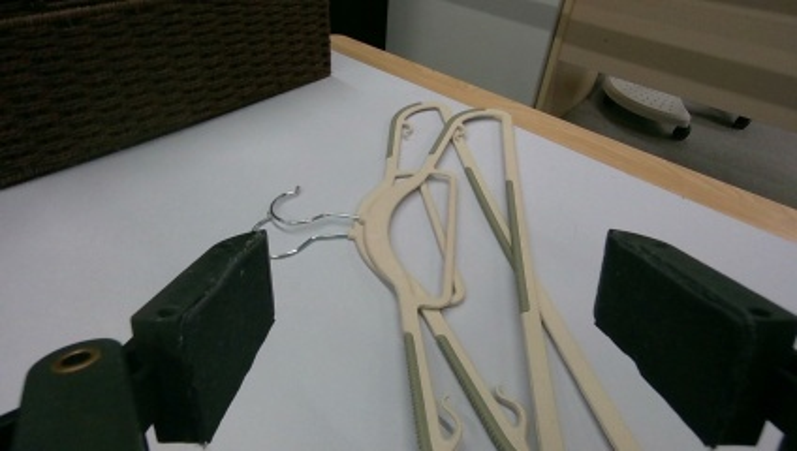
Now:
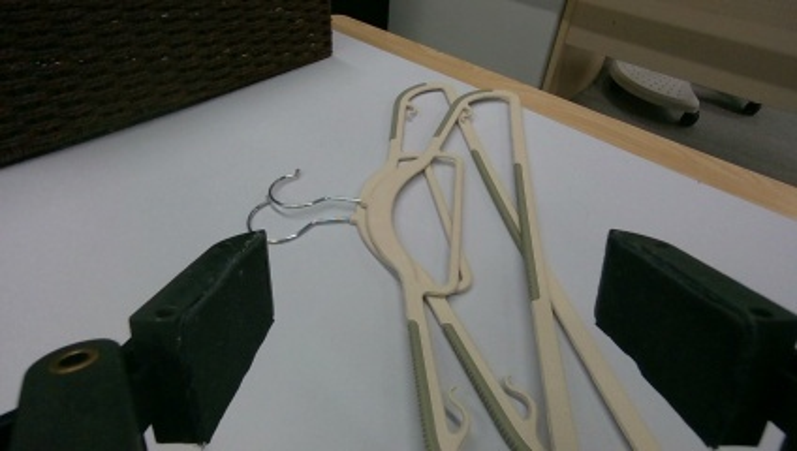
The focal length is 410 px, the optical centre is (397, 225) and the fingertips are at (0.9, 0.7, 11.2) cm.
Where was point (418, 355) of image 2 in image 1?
[413, 365]
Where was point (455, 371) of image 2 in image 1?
[449, 380]
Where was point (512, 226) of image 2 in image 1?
[503, 241]
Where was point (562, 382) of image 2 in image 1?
[551, 391]
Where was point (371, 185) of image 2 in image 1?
[368, 201]
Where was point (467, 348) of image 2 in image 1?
[459, 359]
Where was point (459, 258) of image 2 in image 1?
[453, 272]
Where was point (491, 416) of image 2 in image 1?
[483, 423]
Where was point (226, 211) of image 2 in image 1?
[229, 227]
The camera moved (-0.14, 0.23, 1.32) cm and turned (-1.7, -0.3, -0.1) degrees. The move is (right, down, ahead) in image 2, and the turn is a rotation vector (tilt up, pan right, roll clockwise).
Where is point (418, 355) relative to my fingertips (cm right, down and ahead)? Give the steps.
Same point in image 1: (413, 365)
Lens distortion: small
Corrected for the turn = (413, 365) rotated by (1.7, 0.3, 0.1) degrees = (415, 352)
Parallax in x = 415 − 418 = -3 px, too small to triangulate
Estimated depth ≈ 22.7 cm
Right of the camera = (x − centre x) × depth ÷ focal length = (418 − 397) × 22.7 ÷ 410 = 1.2 cm
Down from the camera = (y − centre y) × depth ÷ focal length = (355 − 225) × 22.7 ÷ 410 = 7.2 cm
Offset = (right, down, depth) − fingertips = (1.2, 7.2, 22.7) − (0.9, 0.7, 11.2) = (0.3, 6.5, 11.5) cm
Between the fingers? no
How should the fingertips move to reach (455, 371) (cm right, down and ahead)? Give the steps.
Same point in image 1: (449, 380)
Lens distortion: small
Corrected for the turn = (449, 380) rotated by (1.7, 0.3, 0.1) degrees = (450, 366)
Parallax in x = 450 − 455 = -5 px, too small to triangulate
Estimated depth ≈ 22.8 cm
Right of the camera = (x − centre x) × depth ÷ focal length = (455 − 397) × 22.8 ÷ 410 = 3.2 cm
Down from the camera = (y − centre y) × depth ÷ focal length = (371 − 225) × 22.8 ÷ 410 = 8.1 cm
Offset = (right, down, depth) − fingertips = (3.2, 8.1, 22.8) − (0.9, 0.7, 11.2) = (2.3, 7.4, 11.6) cm
Between the fingers? no
